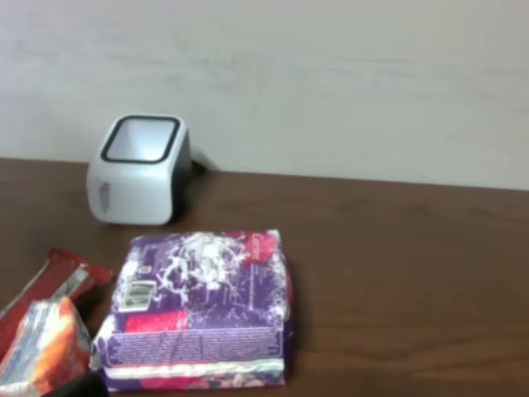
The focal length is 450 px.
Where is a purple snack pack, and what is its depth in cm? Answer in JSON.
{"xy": [194, 332], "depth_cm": 27.0}
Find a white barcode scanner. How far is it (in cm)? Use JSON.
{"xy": [139, 167], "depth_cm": 45.5}
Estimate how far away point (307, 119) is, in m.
0.57
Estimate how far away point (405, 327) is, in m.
0.36
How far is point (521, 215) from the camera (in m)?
0.54
